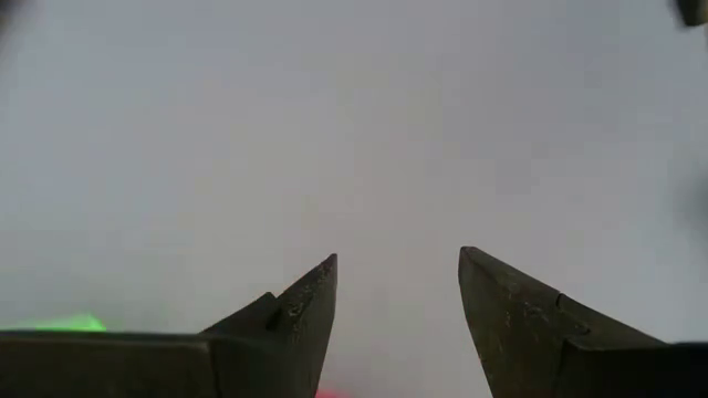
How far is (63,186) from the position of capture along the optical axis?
298 millimetres

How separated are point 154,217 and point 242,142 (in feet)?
0.313

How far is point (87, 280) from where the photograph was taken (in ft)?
0.908

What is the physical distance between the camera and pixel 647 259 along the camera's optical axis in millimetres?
292

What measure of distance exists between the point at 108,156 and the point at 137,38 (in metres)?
0.124

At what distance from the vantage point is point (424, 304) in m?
0.278

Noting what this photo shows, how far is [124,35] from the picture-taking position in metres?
0.343

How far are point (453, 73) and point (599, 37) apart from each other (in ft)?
0.518

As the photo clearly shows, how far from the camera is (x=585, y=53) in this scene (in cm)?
34.8

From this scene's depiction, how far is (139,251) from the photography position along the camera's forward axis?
0.284 m

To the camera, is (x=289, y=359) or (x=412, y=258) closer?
(x=289, y=359)

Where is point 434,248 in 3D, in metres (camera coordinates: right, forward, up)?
(0.063, 0.291, -0.037)

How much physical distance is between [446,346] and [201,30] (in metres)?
0.361

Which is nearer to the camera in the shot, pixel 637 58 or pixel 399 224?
pixel 399 224

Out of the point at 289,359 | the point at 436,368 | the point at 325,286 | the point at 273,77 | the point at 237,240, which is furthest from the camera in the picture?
the point at 273,77

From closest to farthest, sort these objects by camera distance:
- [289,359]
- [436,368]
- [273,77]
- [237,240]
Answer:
[289,359] → [436,368] → [237,240] → [273,77]

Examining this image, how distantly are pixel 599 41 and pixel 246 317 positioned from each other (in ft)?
1.408

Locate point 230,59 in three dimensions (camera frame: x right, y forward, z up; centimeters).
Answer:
(-12.0, 33.8, 13.6)

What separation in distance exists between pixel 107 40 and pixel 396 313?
368 millimetres

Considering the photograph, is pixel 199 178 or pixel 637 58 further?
pixel 637 58

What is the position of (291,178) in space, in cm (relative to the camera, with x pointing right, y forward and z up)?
(-5.6, 30.5, 2.1)

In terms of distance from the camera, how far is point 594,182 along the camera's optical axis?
0.310 metres

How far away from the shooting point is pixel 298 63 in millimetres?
338
